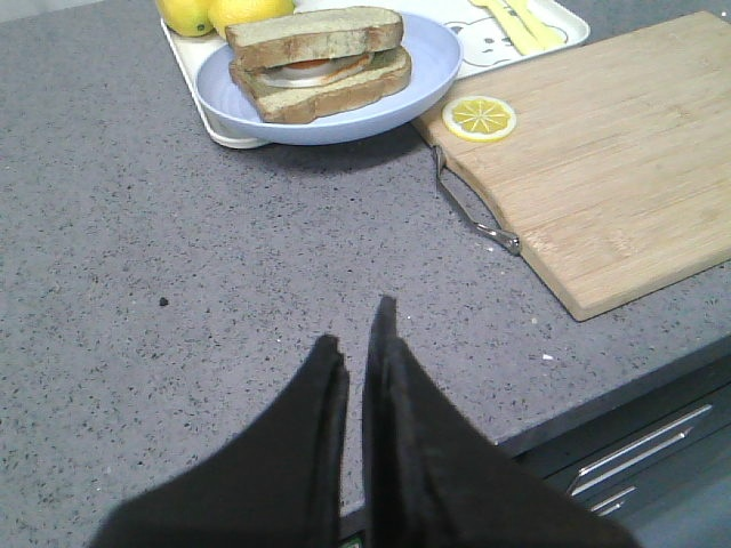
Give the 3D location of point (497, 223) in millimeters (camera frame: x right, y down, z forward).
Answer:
(90, -18, 387)

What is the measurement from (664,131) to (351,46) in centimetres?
24.7

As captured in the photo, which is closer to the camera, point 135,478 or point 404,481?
point 404,481

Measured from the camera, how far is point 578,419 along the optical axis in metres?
0.318

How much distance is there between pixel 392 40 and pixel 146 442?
33.1 cm

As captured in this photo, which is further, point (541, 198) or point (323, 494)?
point (541, 198)

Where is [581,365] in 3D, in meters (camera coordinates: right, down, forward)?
(0.122, 0.067, 0.320)

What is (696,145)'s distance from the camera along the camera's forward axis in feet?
1.370

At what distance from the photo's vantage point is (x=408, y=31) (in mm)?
522

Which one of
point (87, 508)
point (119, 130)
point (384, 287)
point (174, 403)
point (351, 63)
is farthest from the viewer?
point (119, 130)

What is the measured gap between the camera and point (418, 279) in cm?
36.6

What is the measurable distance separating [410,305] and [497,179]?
0.119m

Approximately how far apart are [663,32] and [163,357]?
1.688ft

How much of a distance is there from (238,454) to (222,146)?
42.3 cm

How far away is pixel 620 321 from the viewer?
1.111 ft

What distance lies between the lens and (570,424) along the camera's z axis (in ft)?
1.040

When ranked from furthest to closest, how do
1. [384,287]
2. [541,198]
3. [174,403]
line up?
[541,198]
[384,287]
[174,403]

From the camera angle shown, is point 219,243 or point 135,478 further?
point 219,243

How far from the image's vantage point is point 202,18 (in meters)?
0.552

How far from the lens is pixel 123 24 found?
615 mm

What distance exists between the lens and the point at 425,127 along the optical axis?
0.450m

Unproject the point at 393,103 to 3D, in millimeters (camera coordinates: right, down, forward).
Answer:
(22, -118, 453)

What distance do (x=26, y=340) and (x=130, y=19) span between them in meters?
0.414
